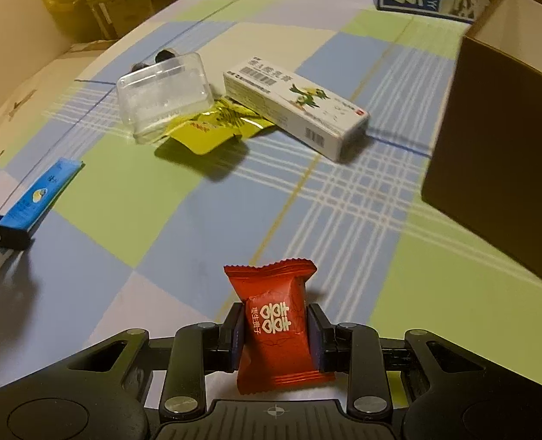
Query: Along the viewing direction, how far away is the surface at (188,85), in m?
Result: It's about 0.271 m away.
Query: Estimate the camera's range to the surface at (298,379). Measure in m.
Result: 0.122 m from the camera.
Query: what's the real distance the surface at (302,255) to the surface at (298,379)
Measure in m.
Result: My estimate is 0.083 m.
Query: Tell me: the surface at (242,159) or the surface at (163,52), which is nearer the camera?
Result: Should be the surface at (242,159).
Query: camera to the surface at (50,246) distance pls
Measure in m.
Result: About 0.225 m from the camera.
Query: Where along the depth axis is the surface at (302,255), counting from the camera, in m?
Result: 0.192 m or so.
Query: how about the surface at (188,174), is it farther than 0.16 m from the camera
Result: yes
